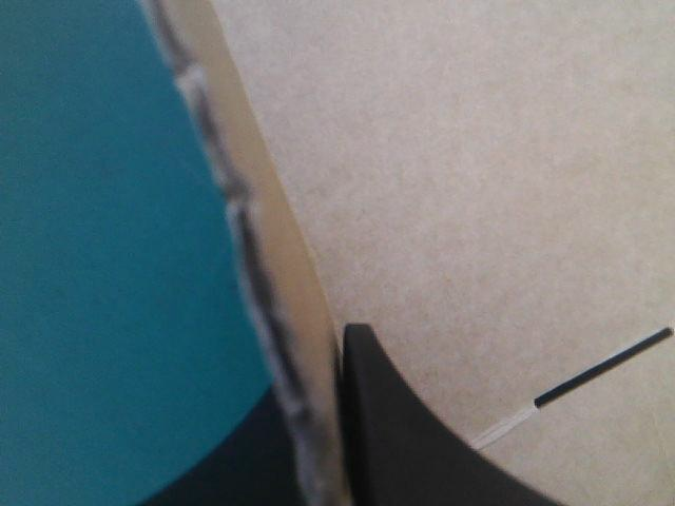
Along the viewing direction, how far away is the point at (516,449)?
0.235 m.
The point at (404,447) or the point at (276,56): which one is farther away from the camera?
The point at (276,56).
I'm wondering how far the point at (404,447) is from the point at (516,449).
0.192 m.
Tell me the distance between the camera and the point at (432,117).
0.213 m.
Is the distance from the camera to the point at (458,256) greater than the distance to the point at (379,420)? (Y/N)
Y.
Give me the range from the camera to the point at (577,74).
0.200 m.
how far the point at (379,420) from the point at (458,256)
0.152 m.
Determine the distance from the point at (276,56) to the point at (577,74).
0.119 m.
